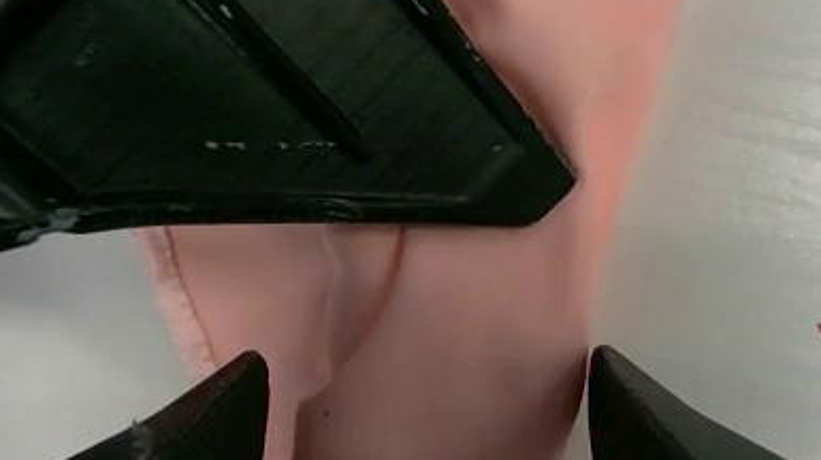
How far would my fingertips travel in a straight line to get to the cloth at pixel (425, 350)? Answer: I estimate 6mm.
